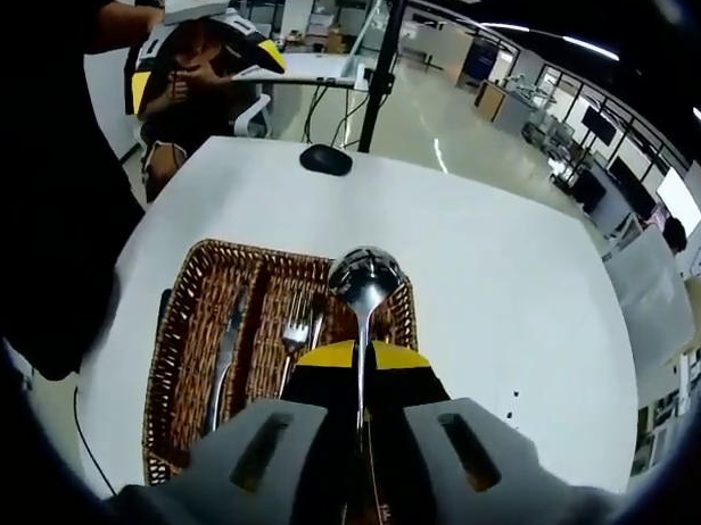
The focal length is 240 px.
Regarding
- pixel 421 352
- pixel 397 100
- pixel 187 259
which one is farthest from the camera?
pixel 397 100

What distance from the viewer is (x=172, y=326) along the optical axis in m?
0.20

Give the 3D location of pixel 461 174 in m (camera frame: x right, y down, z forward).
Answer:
(1.069, -0.834, 2.036)

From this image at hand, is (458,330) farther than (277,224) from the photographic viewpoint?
No

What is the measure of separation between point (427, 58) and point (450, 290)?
6.49 metres

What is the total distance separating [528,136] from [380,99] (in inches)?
196.50

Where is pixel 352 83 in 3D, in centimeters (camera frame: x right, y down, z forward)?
(0.0, -35.0, 37.9)

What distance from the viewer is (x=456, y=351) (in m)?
0.27

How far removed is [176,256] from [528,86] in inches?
226.37

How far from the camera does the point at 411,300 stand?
0.24 meters

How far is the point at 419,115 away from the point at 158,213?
11.153 feet

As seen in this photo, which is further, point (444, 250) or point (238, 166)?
point (238, 166)

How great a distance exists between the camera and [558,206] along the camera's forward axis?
2.21 meters

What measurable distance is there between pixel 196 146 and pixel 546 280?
1.02 metres

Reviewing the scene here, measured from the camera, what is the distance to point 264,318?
0.25 metres

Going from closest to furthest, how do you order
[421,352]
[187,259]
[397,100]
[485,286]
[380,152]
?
[187,259]
[421,352]
[485,286]
[380,152]
[397,100]

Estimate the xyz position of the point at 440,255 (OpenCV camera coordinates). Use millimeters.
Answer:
(139, -10, 354)

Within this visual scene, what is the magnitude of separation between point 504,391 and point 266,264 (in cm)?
34.3

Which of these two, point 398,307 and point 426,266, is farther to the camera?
point 426,266

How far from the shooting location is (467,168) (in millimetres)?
2132

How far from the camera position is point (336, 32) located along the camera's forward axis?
12.845 feet

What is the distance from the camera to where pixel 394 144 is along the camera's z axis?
6.970ft

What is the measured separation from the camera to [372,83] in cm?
48.7
